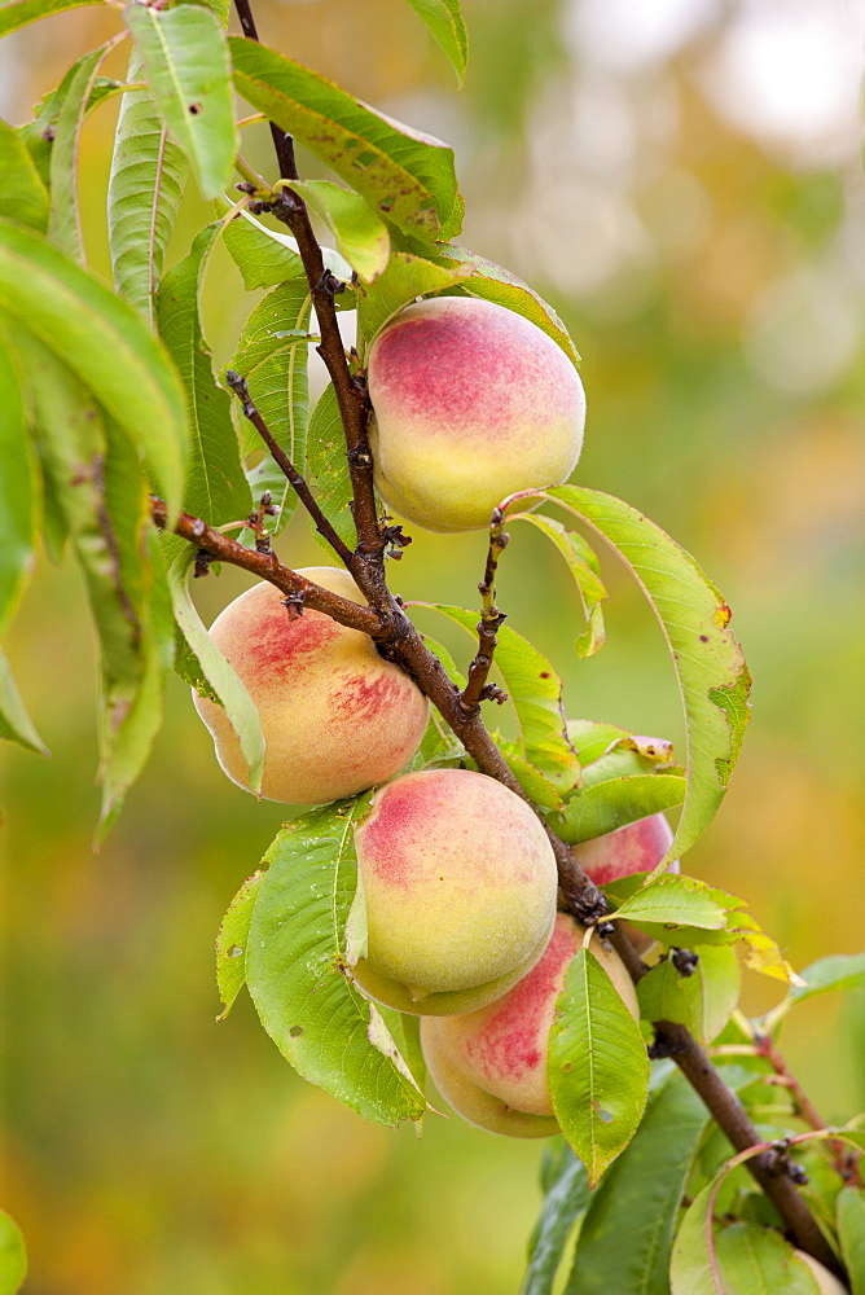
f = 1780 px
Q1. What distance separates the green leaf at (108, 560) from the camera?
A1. roughly 396 millimeters

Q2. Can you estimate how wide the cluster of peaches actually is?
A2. roughly 134 millimeters

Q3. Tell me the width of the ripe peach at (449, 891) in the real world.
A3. roughly 57 millimeters

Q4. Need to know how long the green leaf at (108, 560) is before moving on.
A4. roughly 114 millimeters

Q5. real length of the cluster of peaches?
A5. roughly 240 millimeters

